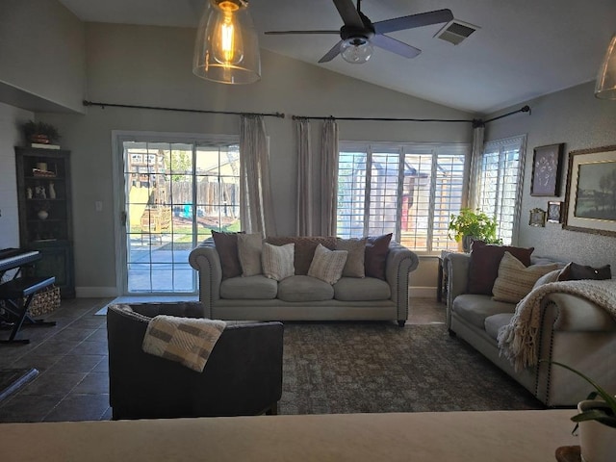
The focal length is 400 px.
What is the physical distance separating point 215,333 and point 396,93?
4262 mm

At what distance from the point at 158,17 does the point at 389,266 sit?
382cm

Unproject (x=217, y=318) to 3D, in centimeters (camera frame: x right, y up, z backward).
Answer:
(-94, -90, -417)

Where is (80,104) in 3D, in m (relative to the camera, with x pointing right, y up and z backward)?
(-2.67, 1.49, -4.75)

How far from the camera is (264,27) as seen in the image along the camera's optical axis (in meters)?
4.18

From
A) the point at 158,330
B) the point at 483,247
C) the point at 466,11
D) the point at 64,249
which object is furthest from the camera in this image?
the point at 64,249

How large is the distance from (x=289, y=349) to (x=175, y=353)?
1.73 meters

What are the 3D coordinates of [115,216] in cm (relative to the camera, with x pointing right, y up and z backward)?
(-242, 19, -509)

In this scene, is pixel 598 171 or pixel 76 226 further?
pixel 76 226

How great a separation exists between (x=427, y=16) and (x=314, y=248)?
106 inches

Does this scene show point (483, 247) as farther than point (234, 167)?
No

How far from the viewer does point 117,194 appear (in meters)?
5.07

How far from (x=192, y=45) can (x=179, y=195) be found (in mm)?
1850

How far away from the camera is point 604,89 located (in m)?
1.41

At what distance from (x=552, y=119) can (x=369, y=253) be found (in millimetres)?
2245

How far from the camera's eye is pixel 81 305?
4781 mm

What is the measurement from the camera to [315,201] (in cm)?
526

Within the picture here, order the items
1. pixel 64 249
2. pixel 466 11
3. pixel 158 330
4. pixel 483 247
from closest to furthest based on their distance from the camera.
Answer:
pixel 158 330 → pixel 466 11 → pixel 483 247 → pixel 64 249

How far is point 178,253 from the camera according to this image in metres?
5.28

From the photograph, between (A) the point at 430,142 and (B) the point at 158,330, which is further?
(A) the point at 430,142

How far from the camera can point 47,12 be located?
3.98 metres

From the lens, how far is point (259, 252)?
14.6 feet

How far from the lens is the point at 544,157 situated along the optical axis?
13.2 feet
